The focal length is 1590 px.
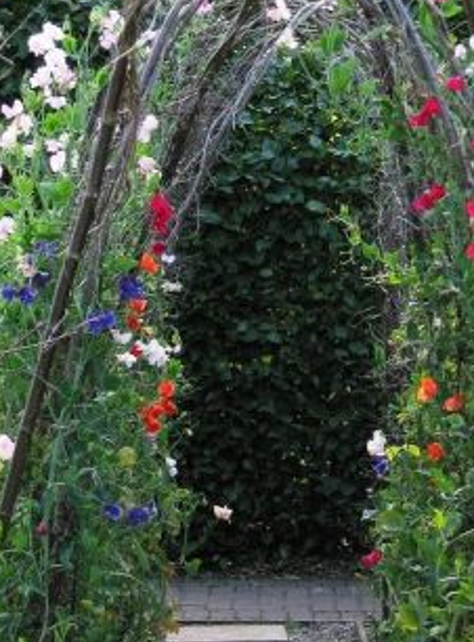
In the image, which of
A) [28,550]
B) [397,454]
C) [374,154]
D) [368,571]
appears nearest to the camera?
[28,550]

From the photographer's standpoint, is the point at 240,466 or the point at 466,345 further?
the point at 240,466

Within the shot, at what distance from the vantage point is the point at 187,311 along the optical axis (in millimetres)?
6399

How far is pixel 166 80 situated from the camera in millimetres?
4507

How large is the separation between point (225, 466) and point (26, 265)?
348 cm

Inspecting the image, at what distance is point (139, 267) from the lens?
3782 millimetres

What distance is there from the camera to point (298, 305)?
6.45m

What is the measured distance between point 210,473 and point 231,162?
1.25 metres

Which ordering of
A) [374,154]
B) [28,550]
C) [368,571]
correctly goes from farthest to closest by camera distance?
[368,571] → [374,154] → [28,550]

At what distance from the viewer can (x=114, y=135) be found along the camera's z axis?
9.26 ft

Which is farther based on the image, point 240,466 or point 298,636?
point 240,466

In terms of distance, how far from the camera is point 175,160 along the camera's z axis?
459 centimetres

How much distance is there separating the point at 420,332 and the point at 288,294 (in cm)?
283

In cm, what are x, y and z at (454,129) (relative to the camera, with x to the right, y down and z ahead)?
(42, -37, 309)

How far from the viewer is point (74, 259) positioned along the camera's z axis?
2.70 meters

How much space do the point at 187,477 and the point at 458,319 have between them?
125 inches

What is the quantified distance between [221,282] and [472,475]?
3504mm

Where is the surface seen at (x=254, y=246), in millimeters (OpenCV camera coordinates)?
(72, -299, 6388)

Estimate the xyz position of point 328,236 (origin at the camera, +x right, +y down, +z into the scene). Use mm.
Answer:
(364, -338, 6340)

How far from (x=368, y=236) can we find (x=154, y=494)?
218cm

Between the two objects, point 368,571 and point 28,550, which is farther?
point 368,571

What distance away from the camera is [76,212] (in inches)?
111

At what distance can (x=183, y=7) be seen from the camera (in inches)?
134
